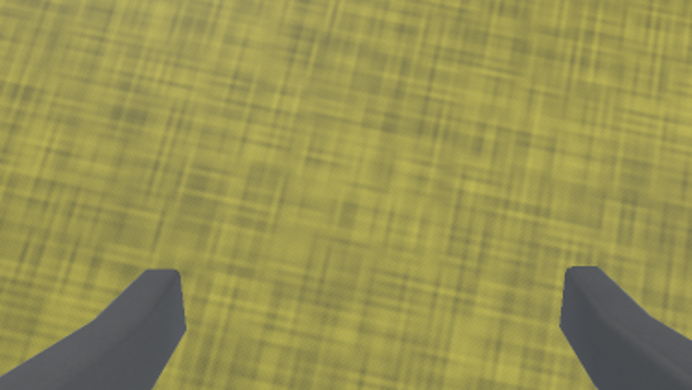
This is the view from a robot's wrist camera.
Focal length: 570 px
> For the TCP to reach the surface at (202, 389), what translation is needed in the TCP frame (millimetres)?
left: 60; down: 63; forward: 54
